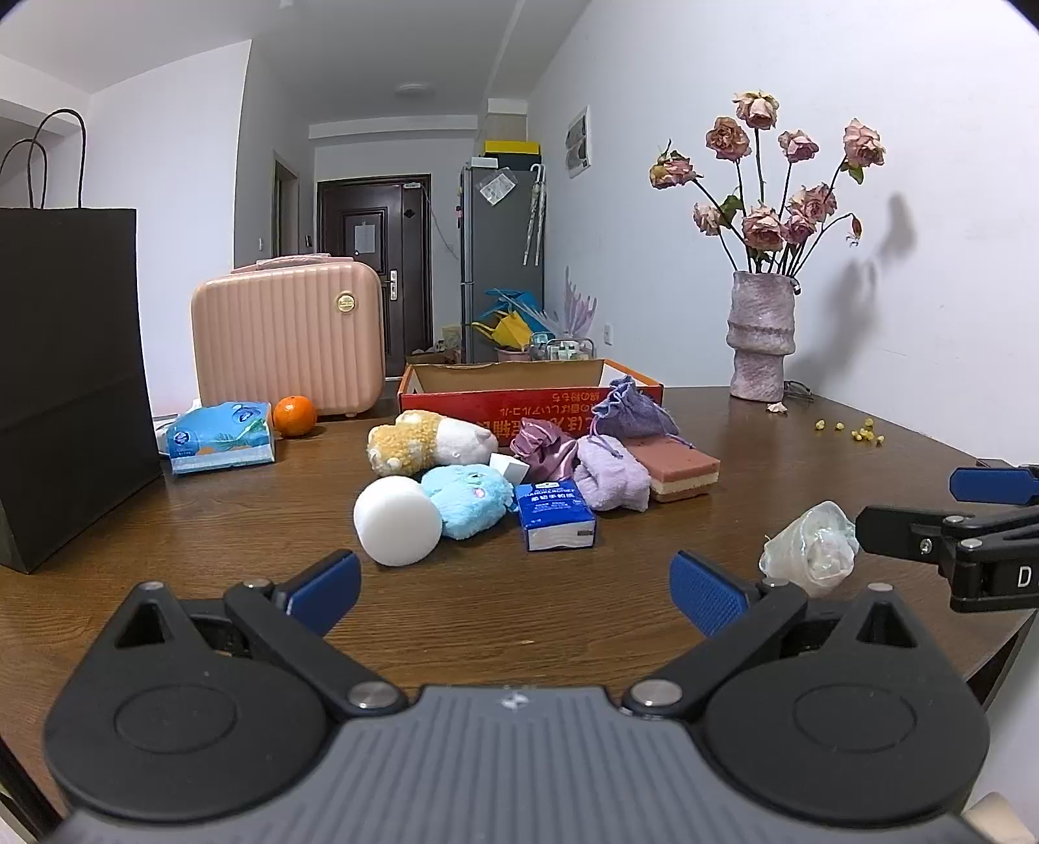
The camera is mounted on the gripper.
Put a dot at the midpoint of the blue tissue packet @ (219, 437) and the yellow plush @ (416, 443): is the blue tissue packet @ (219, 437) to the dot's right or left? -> left
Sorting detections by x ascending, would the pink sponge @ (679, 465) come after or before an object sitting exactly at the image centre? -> after
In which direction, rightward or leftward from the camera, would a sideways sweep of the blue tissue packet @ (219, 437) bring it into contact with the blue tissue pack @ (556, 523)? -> rightward
